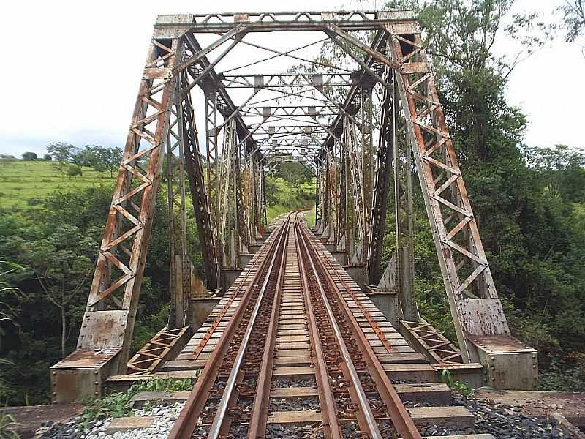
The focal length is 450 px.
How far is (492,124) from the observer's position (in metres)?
17.9

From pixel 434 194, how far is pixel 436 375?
2.48m

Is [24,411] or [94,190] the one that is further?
[94,190]

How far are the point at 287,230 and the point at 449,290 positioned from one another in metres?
24.4

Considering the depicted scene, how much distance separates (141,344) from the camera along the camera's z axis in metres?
11.1

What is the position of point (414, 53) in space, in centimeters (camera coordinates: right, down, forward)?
(202, -274, 739)

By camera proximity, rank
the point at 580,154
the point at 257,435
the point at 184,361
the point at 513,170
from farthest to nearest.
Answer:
the point at 580,154 > the point at 513,170 > the point at 184,361 > the point at 257,435

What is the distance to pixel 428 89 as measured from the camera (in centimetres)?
711

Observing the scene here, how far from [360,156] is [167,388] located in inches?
386

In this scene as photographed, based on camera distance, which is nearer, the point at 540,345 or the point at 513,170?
the point at 540,345

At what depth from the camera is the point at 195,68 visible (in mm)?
10352

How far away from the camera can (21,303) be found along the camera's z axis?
10.2 meters

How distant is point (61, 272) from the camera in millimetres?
10109

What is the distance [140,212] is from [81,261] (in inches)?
207

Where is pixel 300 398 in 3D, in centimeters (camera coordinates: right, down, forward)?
(7, 163, 407)

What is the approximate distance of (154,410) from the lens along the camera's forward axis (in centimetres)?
384

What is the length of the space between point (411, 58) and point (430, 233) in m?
11.9

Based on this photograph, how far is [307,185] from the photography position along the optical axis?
7775cm

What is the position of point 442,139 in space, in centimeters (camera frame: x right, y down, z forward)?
(221, -118, 660)

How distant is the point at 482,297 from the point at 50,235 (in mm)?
9905

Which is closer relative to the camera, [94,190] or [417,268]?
[94,190]

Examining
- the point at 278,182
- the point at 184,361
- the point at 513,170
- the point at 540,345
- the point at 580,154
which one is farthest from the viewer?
the point at 278,182

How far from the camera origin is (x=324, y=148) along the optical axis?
82.0 ft
